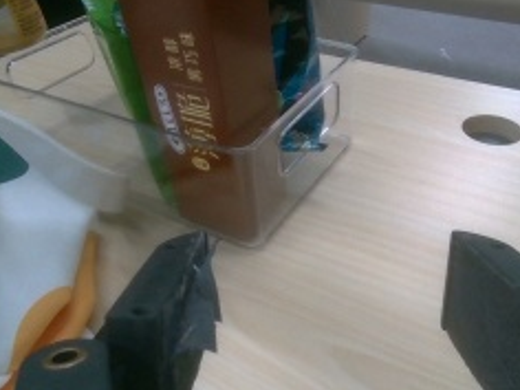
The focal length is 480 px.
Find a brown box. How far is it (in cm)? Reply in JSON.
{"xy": [197, 18], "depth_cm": 21.3}
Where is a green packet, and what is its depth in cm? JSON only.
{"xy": [106, 9], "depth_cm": 24.3}
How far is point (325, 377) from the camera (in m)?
0.242
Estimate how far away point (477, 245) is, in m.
0.090
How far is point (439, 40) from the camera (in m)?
2.119
